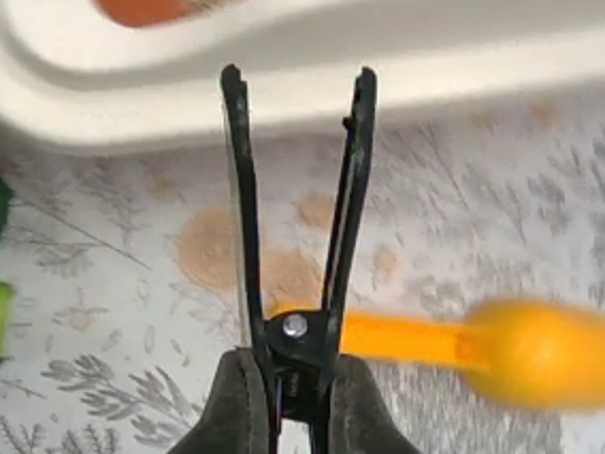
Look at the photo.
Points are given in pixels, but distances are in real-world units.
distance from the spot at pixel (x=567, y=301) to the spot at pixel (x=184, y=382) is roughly 0.22 meters
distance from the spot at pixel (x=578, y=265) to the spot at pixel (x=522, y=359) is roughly 0.09 meters
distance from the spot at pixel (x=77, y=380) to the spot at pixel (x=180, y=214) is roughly 0.10 meters
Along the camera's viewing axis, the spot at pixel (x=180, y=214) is 0.42 meters out.
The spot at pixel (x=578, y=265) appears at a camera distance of 0.48 meters.
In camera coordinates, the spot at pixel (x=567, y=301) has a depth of 0.47 meters.
